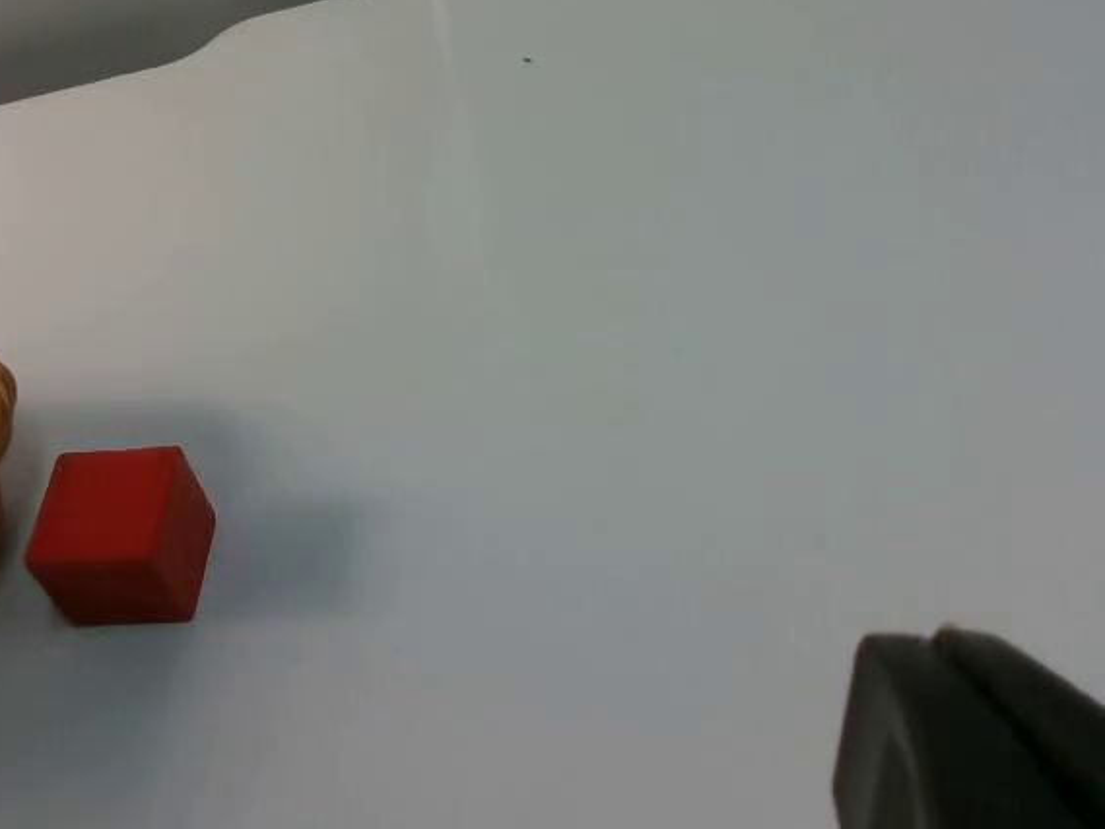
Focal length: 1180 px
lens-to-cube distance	433 mm
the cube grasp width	72 mm
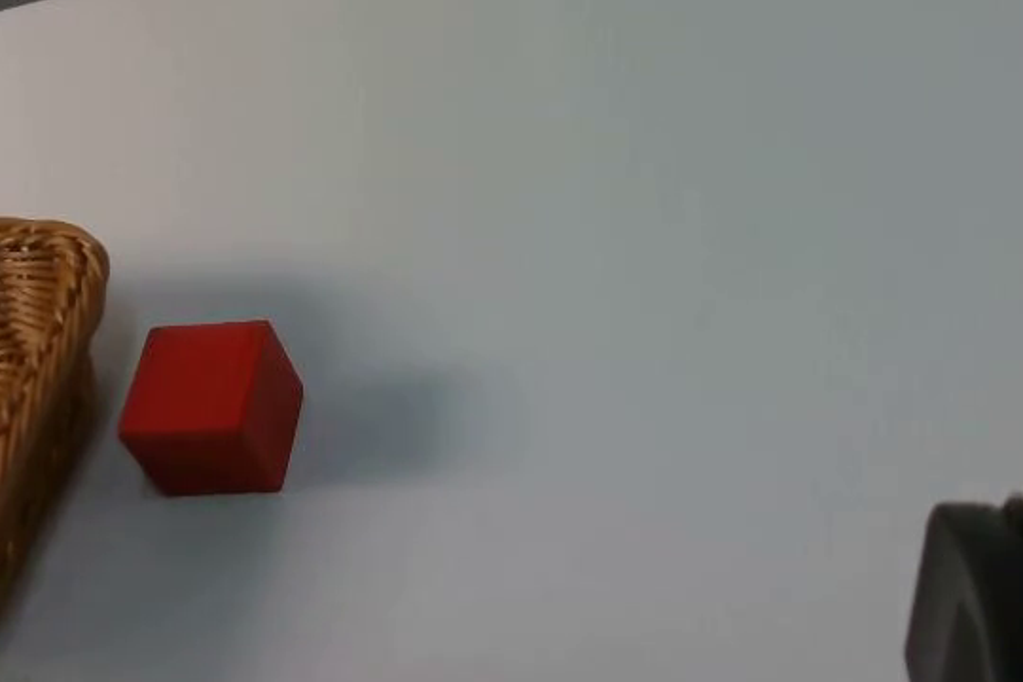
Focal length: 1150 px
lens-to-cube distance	433 mm
